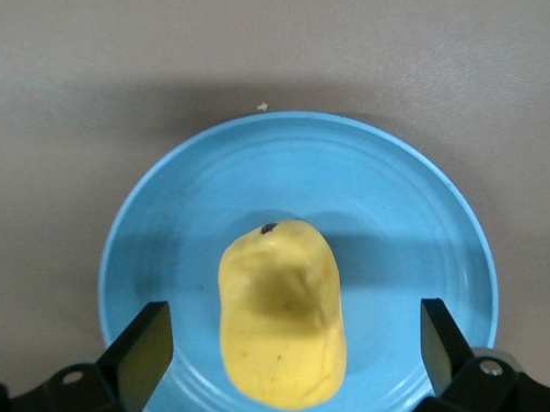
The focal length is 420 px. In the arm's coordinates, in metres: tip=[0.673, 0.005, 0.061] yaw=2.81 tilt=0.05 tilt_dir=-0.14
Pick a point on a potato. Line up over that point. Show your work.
Potato: at (281, 328)
Spot straight below the gripper: (300, 287)
Gap right in the picture ~ -0.008 m
Gap up in the picture ~ -0.017 m
Picture right, in the arm's axes = (cos(yaw), sin(yaw)) = (cos(2.81), sin(2.81)) = (-0.946, 0.326)
Picture up, in the arm's axes = (-sin(yaw), cos(yaw)) = (-0.326, -0.946)
Move = gap right * picture right + gap up * picture up = -0.008 * (-0.946, 0.326) + (-0.017) * (-0.326, -0.946) = (0.013, 0.013) m
Target = tip + move = (0.673, 0.005) + (0.013, 0.013) = (0.686, 0.018) m
Length of the move = sqrt(0.013**2 + 0.013**2) = 0.018 m
Lined up before moving (within 0.02 m)? 0.018 < 0.02, so yes
